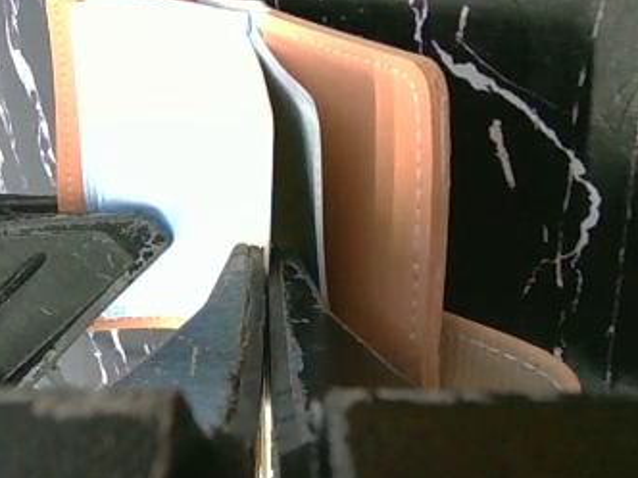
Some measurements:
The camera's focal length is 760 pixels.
From the camera's viewpoint, is the spot at pixel [490, 221] closer in than the spot at pixel [254, 58]? (Y/N)
Y
In the actual world, the spot at pixel [621, 348] is how far from the spot at pixel [400, 50], in centimeters? A rough figure will do.
Approximately 6 centimeters
What depth does the camera see the spot at pixel [137, 70] at, in centimeters? A rough figure will do.
Approximately 18 centimeters
Depth estimate for the spot at pixel [195, 265], please. Report lengths in centimeters. A rough figure will do.
Approximately 20 centimeters
Is the separation between the spot at pixel [621, 348] and the camera under 27 centimeters? (Y/N)
Y
Depth to the spot at pixel [400, 50], please. Report lengths in centimeters. A rough figure will do.
Approximately 12 centimeters
In this picture, how far from the camera is the spot at pixel [489, 315], in centimeters? A rough figure will do.
Approximately 14 centimeters
